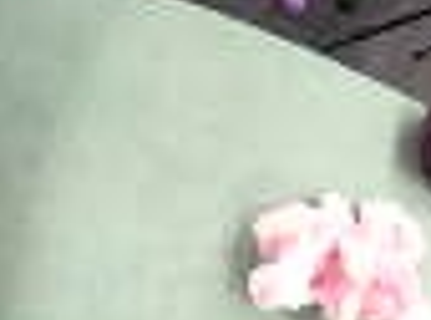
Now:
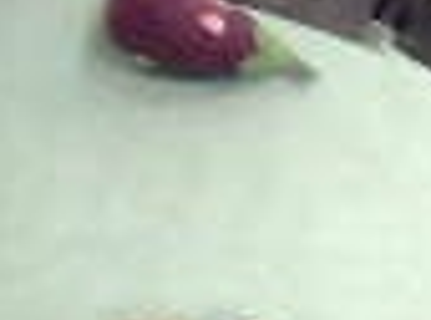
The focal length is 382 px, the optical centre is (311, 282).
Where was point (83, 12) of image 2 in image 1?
[392, 133]
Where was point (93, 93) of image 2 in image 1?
[396, 200]
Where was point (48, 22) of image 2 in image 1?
[366, 123]
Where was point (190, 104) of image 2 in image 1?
out of view
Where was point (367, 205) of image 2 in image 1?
out of view
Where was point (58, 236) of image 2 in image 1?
[375, 314]
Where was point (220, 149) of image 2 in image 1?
out of view
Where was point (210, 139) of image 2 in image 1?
out of view
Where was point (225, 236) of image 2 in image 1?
out of view
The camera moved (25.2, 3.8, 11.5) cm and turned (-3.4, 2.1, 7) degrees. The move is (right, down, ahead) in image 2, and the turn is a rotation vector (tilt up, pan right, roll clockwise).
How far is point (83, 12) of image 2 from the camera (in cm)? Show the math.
Same point in image 1: (392, 133)
Lens distortion: too large to triangulate
Estimated depth ≈ 26.3 cm
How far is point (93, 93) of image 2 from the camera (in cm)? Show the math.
Same point in image 1: (396, 200)
Lens distortion: too large to triangulate
Estimated depth ≈ 27.6 cm
